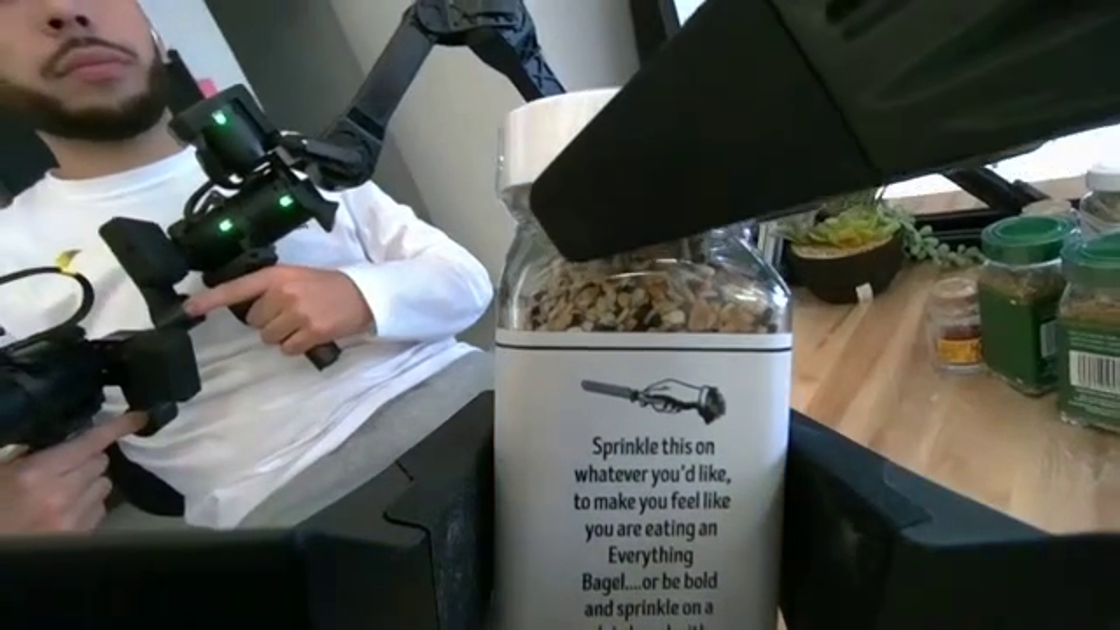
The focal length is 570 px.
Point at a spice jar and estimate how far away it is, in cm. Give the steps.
Pixel: (643, 357)
Opposite edges: (496, 360), (790, 360)
Size in the image = 790 - 496 = 294 px
Real size ≈ 4.0 cm
Distance = focal length · real size / size in the image = 570 · 4.0 / 294 = 7.8 cm
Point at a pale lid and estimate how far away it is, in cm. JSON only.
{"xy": [543, 125], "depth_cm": 7.7}
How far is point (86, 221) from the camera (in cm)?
56.9
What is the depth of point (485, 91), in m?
1.889
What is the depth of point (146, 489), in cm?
68.6
